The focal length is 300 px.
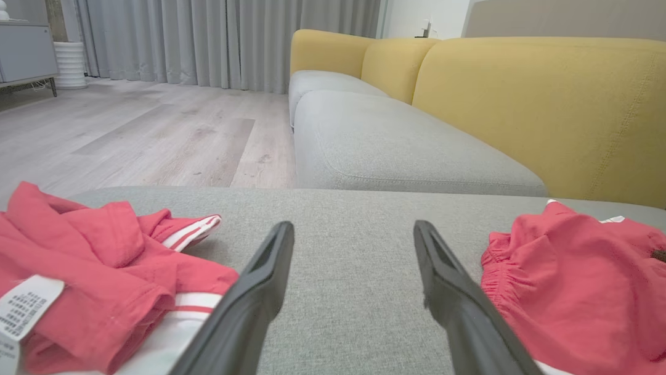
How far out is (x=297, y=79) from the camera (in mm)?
2158

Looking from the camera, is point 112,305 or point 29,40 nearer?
point 112,305

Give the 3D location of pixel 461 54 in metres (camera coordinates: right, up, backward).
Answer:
(0.516, 0.533, -1.200)

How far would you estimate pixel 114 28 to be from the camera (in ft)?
10.085

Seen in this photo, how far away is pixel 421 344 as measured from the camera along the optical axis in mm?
190

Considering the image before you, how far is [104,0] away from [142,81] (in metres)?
0.750

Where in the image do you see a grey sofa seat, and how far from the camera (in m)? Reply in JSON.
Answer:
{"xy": [390, 153], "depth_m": 0.665}

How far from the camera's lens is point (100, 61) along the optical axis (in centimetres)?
316.0

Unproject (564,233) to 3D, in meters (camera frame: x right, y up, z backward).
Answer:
(0.184, -0.036, -0.222)

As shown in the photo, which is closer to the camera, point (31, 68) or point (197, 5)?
point (31, 68)

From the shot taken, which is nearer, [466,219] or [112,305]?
[112,305]

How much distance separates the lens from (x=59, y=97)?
7.514 feet

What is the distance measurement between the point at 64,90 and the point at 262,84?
5.628 feet

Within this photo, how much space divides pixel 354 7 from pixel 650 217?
3.463 meters

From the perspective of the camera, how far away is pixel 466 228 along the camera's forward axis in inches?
13.15

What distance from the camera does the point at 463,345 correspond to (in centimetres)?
6.2

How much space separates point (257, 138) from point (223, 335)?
1.887m

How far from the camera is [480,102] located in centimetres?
103.0

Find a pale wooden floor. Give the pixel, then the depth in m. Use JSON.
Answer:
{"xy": [144, 134], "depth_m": 1.711}
